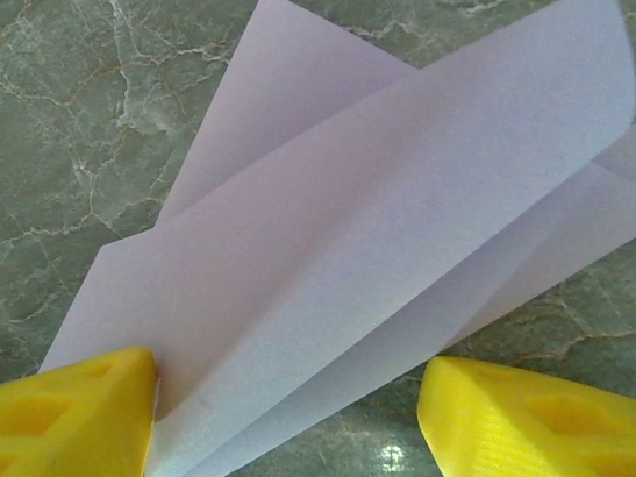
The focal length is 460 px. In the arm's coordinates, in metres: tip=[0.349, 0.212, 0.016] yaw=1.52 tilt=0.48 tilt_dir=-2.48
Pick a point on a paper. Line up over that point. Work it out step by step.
Paper: at (251, 289)
Where the gripper would land: (295, 369)
Offset right in the image ≈ -0.010 m
Offset up in the image ≈ 0.017 m
Image right, in the arm's axes = (cos(yaw), sin(yaw)) = (cos(1.52), sin(1.52)) = (0.051, 0.999)
Image up, in the arm's axes = (-sin(yaw), cos(yaw)) = (-0.999, 0.051)
Move = offset right × image right + offset up × image up = -0.010 × (0.051, 0.999) + 0.017 × (-0.999, 0.051) = (-0.017, -0.009) m
New position = tip + move = (0.349, 0.212) + (-0.017, -0.009) = (0.332, 0.203) m
Length of the move = √((-0.017)² + (-0.009)²) = 0.019 m
Lined up already (within 0.02 m)? 0.019 < 0.02, so yes
